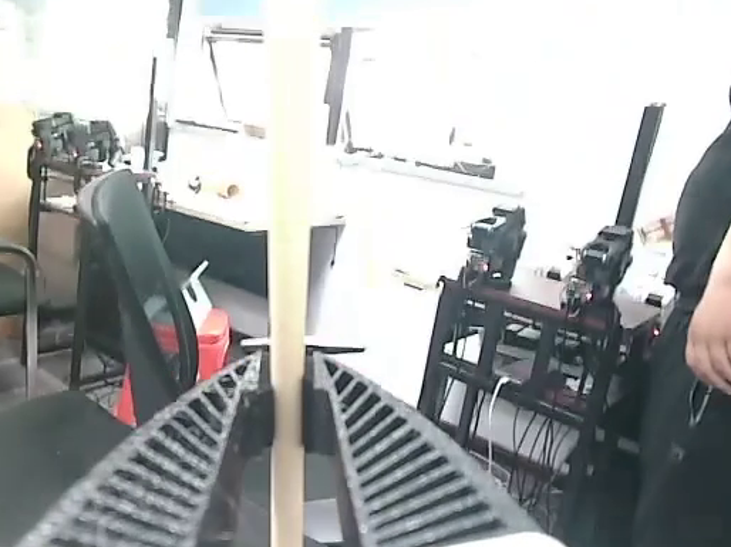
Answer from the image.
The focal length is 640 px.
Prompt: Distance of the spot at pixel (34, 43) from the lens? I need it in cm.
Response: 229.4 cm

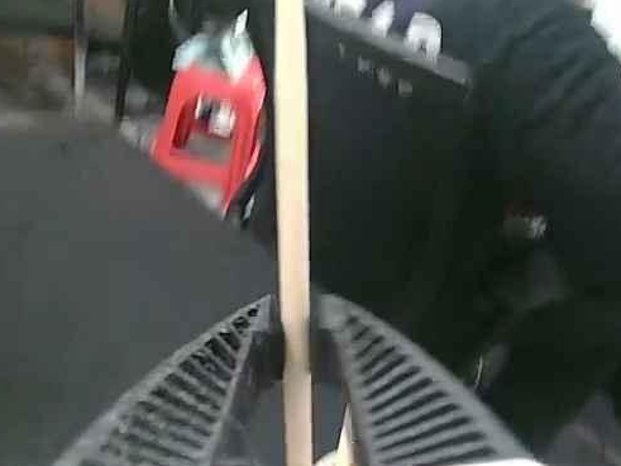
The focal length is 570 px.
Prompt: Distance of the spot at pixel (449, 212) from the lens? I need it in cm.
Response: 56.5 cm

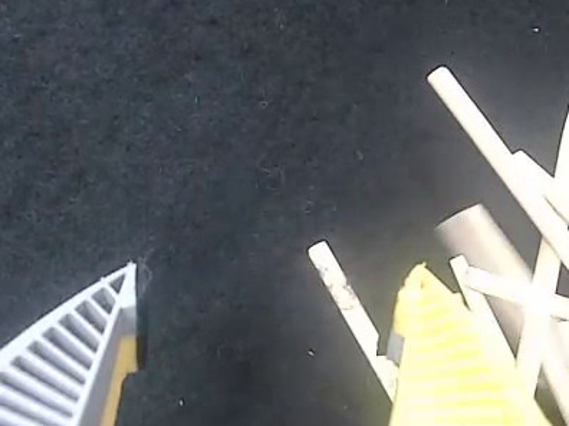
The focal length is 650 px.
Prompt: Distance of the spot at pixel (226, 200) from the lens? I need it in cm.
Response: 17.9 cm

